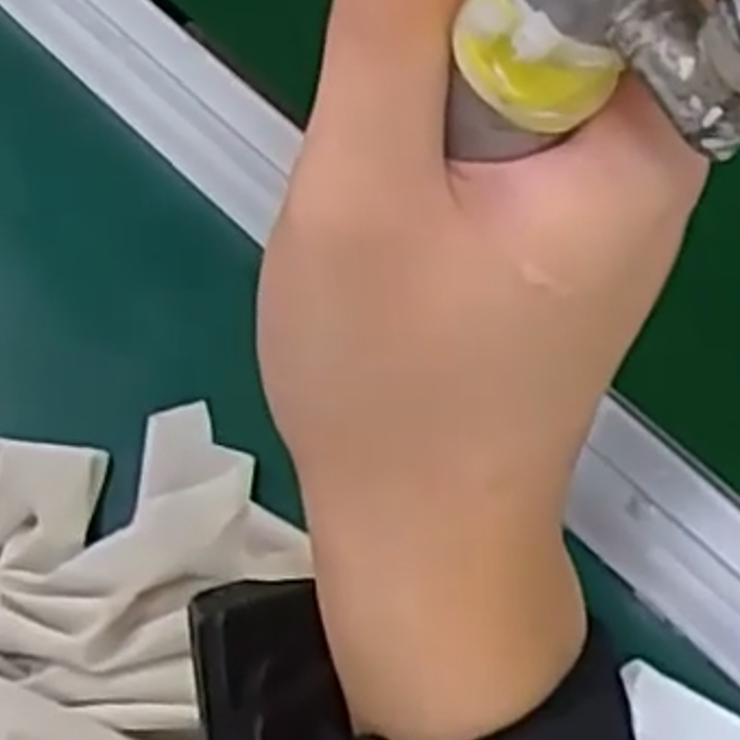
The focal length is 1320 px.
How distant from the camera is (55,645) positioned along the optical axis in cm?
37.8

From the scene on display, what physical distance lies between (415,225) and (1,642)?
0.775ft

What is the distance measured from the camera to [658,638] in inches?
15.53

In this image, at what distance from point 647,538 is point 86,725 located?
0.17 m

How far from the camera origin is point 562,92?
0.622ft

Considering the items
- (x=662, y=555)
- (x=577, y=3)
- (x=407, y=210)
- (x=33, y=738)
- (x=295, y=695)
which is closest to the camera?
(x=577, y=3)

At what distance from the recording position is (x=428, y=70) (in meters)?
0.20

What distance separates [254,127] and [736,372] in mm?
235

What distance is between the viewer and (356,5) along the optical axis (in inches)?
7.95

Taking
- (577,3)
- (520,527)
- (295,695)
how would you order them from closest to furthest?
(577,3), (520,527), (295,695)

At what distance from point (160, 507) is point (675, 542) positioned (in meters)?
0.16

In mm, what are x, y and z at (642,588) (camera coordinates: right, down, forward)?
(83, 65, 409)

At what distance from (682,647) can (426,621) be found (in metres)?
0.19

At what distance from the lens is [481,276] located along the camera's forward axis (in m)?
0.20

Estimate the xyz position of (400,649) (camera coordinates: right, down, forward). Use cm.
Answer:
(0.5, 4.6, 22.9)

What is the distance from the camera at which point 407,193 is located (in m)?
0.20

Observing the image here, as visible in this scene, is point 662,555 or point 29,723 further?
point 662,555

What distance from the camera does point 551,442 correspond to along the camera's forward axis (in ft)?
0.72

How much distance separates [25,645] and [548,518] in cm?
20.8

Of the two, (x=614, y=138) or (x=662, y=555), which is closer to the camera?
(x=614, y=138)

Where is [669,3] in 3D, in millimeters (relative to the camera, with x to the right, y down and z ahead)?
(40, -48, 169)

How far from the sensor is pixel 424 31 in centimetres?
19.8

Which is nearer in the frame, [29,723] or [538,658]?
[538,658]
